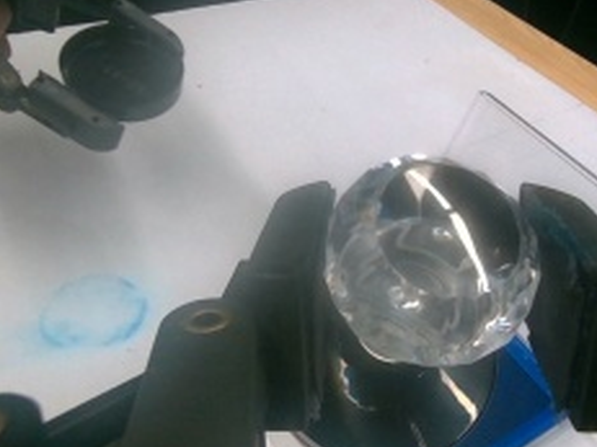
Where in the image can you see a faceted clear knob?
(430, 259)

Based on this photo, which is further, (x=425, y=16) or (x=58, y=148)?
(x=425, y=16)

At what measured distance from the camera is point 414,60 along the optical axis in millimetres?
475

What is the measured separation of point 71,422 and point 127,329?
0.224 m

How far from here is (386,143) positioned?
392 millimetres

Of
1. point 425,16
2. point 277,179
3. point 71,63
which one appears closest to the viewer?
point 71,63

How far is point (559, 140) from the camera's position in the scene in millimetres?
400

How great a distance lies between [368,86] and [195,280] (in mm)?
224

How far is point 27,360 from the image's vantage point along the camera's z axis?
27.3 centimetres

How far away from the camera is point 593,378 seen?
0.246 feet

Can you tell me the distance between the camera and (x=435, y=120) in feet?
1.358

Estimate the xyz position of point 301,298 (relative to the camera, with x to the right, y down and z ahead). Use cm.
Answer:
(0.1, 1.0, 7.9)

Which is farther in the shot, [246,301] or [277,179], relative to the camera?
[277,179]

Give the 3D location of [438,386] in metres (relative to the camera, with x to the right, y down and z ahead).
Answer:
(0.026, 0.030, 0.103)

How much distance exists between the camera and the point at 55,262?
0.315 metres

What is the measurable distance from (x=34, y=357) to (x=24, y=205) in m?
0.107

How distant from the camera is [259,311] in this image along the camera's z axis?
7.8cm

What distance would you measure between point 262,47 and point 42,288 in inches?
10.73
